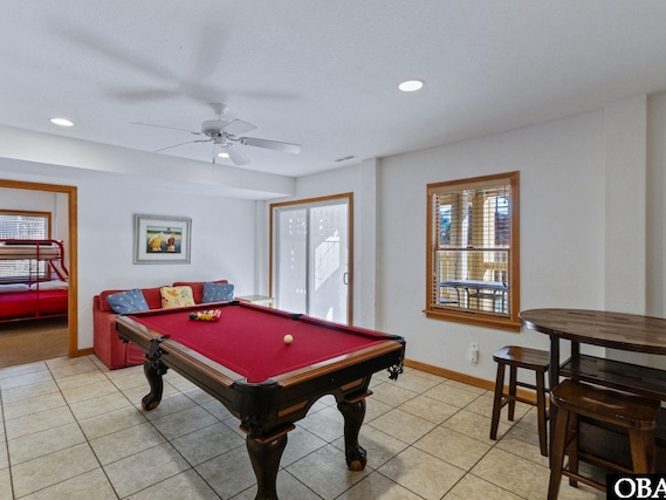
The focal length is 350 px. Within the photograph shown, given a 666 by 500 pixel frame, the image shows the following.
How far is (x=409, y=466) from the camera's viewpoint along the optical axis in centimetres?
234

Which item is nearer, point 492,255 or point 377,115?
point 377,115

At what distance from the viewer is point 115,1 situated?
1.62 metres

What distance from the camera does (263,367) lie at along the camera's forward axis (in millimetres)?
1867

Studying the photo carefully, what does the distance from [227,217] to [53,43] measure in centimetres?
425

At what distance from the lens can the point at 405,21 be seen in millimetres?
1808

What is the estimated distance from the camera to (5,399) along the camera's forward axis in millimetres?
3158

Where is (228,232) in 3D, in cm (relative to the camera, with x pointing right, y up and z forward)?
(-183, 31, 615)

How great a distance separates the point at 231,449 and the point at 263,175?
387cm

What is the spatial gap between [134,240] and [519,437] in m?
5.05

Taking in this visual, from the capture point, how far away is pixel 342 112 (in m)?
3.02

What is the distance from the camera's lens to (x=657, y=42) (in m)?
2.05

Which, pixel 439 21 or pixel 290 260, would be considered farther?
pixel 290 260

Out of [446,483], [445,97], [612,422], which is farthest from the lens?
[445,97]

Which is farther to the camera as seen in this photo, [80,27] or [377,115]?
[377,115]

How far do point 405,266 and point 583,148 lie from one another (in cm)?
202

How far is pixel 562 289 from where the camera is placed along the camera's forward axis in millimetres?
3179

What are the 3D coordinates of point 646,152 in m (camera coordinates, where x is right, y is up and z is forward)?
(2.34, 0.73, 2.75)

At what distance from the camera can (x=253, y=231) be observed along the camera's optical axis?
652cm

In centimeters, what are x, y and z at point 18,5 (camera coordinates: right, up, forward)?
(-149, 115, 162)

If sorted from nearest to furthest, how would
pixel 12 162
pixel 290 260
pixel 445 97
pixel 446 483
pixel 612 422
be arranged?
pixel 612 422
pixel 446 483
pixel 445 97
pixel 12 162
pixel 290 260

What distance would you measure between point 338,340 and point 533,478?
1452mm

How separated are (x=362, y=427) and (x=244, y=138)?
2.48m
